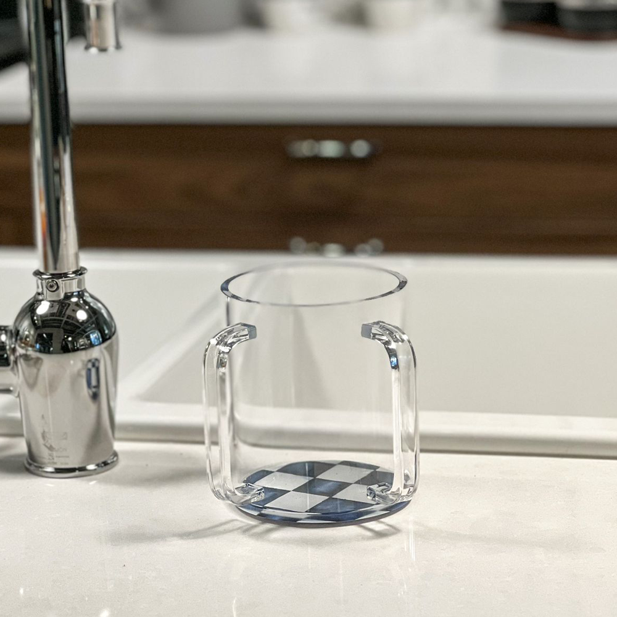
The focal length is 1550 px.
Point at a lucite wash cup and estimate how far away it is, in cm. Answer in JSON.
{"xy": [313, 394], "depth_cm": 96.1}
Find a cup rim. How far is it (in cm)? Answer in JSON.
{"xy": [317, 264], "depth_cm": 99.2}
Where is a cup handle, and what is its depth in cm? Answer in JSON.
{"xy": [400, 413], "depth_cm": 87.3}
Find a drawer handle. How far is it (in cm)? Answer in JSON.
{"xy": [332, 149], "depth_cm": 213.4}
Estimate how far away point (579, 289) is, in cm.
121.8
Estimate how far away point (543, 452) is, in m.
0.955
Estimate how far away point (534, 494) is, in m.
0.904
